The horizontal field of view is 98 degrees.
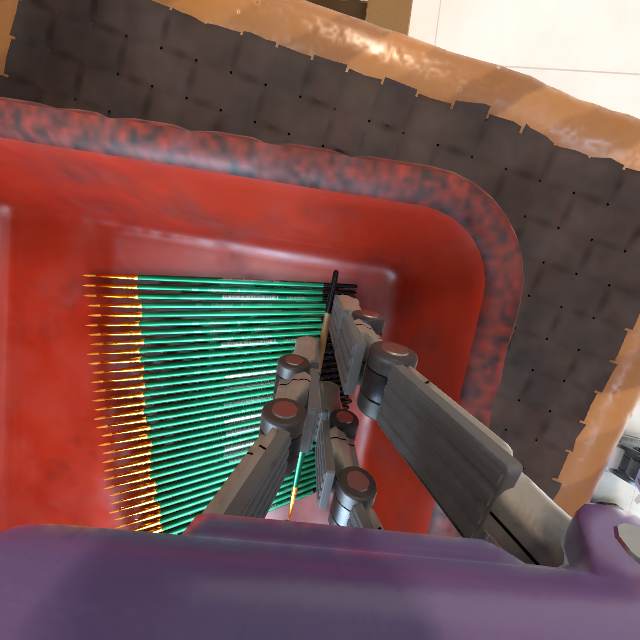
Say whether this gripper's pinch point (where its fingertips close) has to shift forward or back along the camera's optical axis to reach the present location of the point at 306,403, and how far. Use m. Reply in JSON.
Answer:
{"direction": "back", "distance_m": 0.036}

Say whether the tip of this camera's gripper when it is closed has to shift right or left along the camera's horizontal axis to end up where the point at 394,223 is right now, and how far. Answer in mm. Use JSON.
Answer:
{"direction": "right", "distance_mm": 36}

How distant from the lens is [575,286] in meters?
0.189

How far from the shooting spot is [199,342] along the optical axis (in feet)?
0.642

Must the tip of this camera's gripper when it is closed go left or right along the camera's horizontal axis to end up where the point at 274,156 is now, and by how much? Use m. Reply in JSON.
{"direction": "left", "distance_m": 0.019}

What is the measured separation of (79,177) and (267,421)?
0.520 feet

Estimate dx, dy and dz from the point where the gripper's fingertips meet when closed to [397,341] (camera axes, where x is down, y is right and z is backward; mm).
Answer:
(-12, 50, -34)

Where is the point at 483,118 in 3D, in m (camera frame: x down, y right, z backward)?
(-0.131, 0.106, -0.179)

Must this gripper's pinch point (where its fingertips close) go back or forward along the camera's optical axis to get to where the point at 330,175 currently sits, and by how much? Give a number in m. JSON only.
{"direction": "back", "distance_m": 0.032}

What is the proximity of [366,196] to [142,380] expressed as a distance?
0.644 feet

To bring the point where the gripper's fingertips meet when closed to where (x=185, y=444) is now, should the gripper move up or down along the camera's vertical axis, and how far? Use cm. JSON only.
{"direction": "down", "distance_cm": 6.5}

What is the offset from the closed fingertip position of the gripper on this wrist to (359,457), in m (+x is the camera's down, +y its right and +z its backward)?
(0.075, 0.029, -0.056)

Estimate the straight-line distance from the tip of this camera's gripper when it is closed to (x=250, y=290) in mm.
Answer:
78

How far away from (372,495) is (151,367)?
0.171m

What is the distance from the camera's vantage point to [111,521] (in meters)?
0.214

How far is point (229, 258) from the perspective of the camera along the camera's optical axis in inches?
7.40

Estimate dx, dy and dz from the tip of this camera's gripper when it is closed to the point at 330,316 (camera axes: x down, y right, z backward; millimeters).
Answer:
(-28, 5, -6)

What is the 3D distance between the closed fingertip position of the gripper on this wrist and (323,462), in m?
0.046

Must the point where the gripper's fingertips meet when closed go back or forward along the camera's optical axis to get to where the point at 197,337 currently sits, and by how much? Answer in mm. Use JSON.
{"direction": "forward", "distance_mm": 46}

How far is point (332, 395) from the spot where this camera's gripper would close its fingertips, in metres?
0.019
